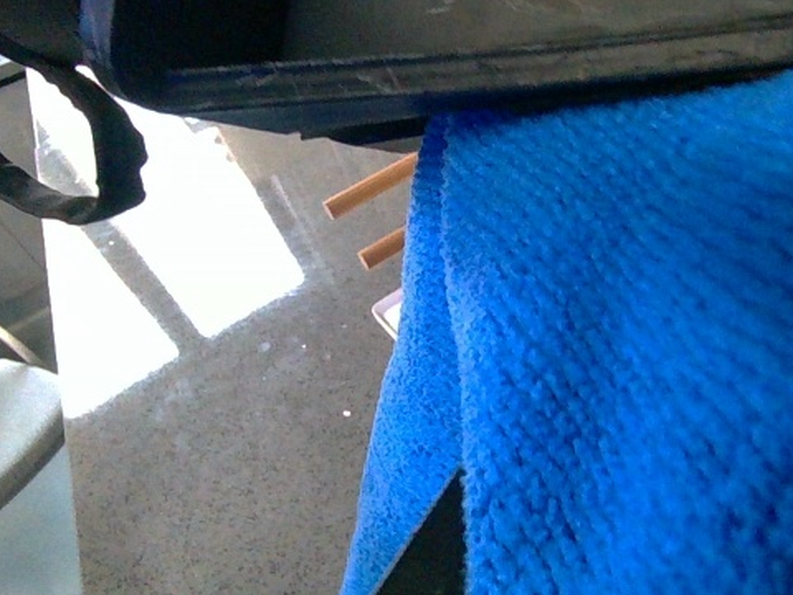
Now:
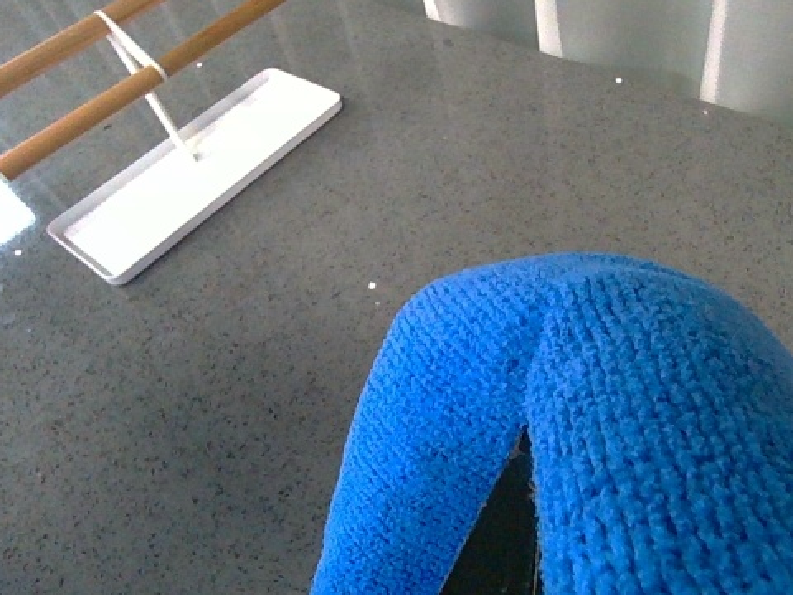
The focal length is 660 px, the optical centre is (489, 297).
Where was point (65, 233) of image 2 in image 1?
[384, 312]
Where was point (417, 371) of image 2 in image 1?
moved
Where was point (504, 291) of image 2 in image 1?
moved
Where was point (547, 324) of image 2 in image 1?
moved
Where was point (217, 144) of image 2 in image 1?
hidden
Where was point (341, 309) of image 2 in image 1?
hidden
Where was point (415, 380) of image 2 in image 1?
moved
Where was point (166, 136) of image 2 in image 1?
hidden
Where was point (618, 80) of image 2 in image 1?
out of view
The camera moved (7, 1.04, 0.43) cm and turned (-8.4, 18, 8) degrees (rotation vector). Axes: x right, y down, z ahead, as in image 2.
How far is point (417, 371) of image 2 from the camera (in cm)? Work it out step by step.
Match in image 1: it moved, so can't triangulate
Estimated depth ≈ 10.7 cm
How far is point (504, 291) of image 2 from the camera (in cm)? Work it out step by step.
Match in image 1: it moved, so can't triangulate
Estimated depth ≈ 10.6 cm
